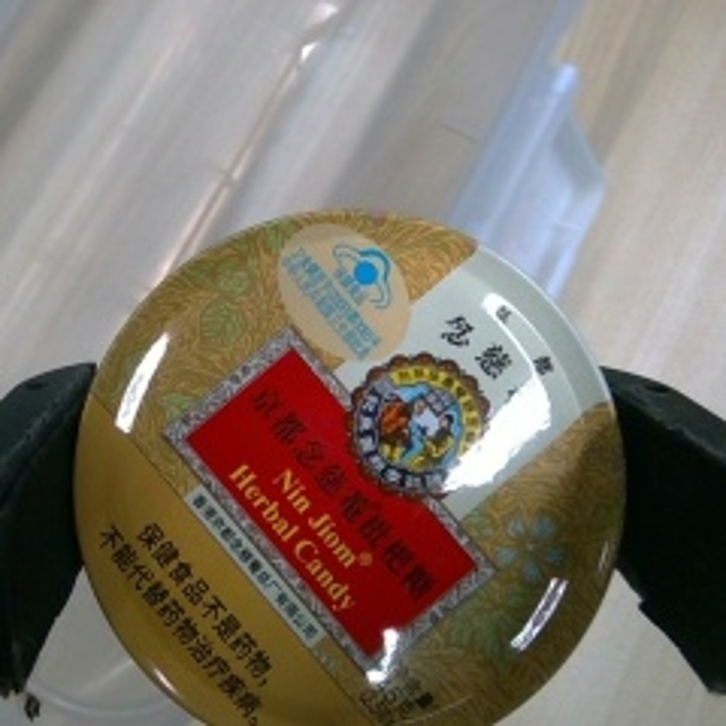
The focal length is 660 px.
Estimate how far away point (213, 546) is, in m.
0.075
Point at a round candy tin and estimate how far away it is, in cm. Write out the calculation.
Pixel: (352, 491)
Edges: (80, 467), (621, 467)
Apparent size = 621 - 80 = 541 px
True size ≈ 6.4 cm
Depth = focal length * true size / apparent size = 660 * 6.4 / 541 = 7.8 cm
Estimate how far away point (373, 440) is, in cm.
7.5
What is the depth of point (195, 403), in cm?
7.5
